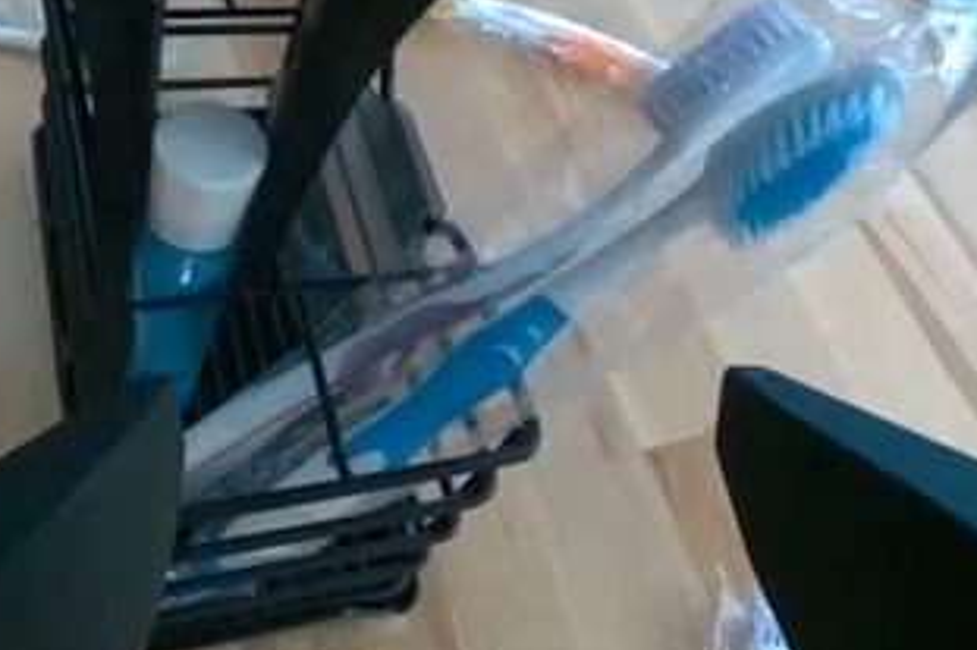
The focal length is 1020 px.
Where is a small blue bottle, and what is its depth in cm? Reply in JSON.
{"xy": [208, 155], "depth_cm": 19.3}
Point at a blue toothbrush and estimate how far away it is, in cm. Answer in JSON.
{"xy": [796, 152], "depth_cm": 13.7}
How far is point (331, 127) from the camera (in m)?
0.192
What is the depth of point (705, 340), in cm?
34.0
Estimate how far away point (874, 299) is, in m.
0.370
